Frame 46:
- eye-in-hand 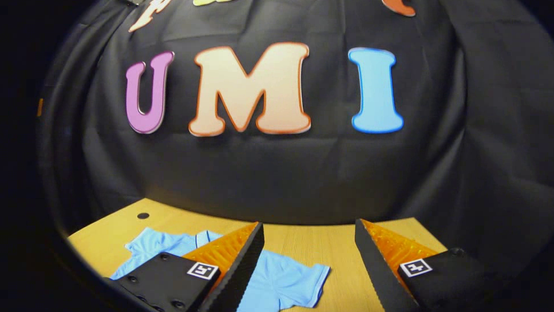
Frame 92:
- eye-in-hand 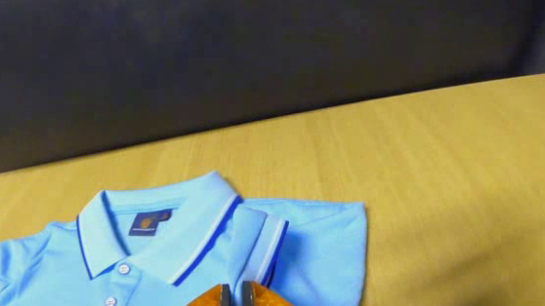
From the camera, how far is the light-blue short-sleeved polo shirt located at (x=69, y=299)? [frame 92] about 0.192 m
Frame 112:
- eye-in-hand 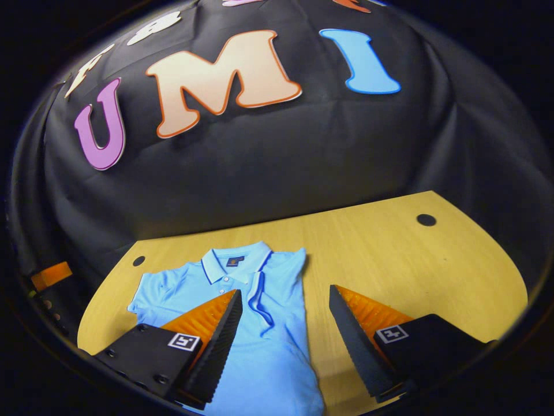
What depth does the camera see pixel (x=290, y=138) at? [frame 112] about 0.408 m
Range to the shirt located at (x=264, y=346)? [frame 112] about 0.195 m
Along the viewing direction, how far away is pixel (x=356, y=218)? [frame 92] about 0.226 m
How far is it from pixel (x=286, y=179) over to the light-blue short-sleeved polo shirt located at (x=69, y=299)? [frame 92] about 0.231 m
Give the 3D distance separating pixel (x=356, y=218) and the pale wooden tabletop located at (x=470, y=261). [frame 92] about 0.096 m
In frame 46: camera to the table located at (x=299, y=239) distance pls about 0.464 m
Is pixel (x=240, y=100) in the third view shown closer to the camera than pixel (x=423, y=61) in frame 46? yes
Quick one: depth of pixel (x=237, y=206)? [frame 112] about 0.499 m
